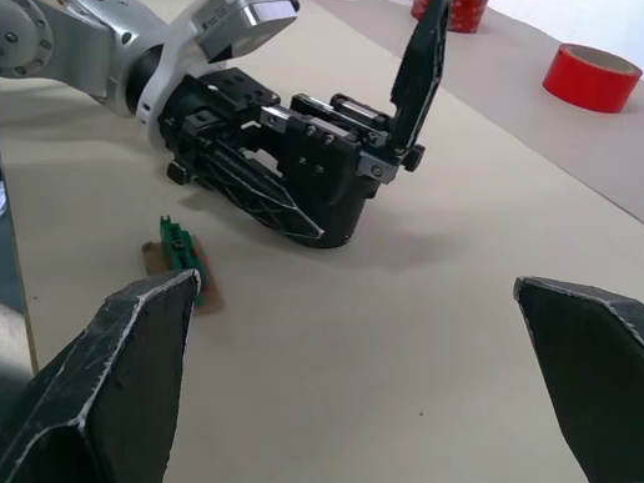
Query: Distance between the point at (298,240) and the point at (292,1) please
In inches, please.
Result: I'd say 4.6 in.
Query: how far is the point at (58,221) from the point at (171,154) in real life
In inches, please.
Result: Around 3.3 in, point to point.
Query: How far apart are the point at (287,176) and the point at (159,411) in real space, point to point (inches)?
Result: ~6.8 in
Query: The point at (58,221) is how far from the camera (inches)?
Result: Its depth is about 9.4 in.
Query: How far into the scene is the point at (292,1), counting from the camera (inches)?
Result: Estimated at 9.3 in.
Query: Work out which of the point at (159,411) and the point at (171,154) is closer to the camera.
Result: Should be the point at (159,411).
